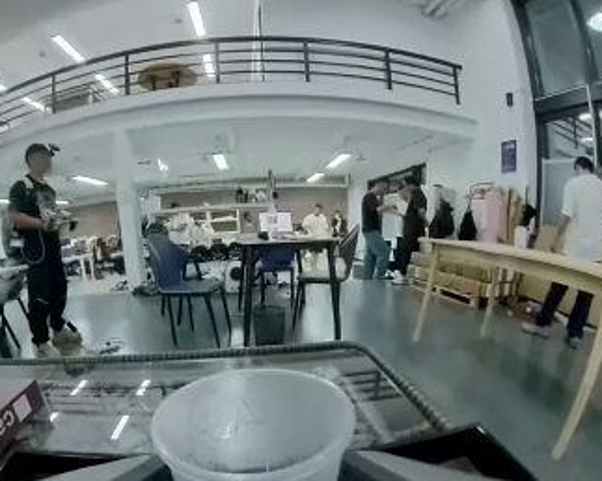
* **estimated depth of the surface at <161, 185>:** 3.83m.
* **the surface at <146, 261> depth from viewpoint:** 3.73m.
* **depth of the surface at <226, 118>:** 3.66m.
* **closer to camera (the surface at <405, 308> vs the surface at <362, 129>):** The surface at <405, 308>.
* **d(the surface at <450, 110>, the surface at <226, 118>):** 3.26m.
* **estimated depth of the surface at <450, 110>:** 4.22m.
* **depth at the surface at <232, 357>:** 0.31m.
